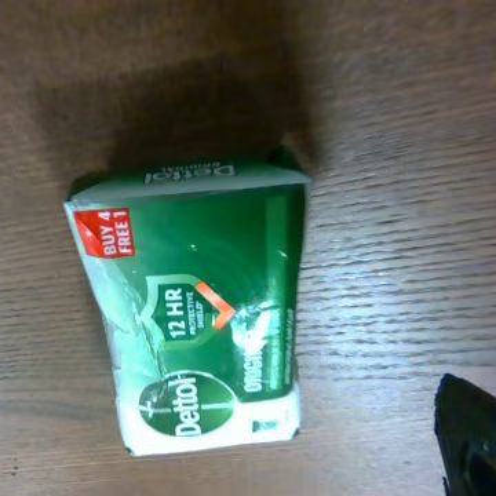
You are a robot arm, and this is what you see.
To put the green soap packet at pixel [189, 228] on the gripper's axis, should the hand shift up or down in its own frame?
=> Up.
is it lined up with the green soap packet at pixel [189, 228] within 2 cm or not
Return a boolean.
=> False
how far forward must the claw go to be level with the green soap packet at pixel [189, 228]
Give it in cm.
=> 1.9 cm.
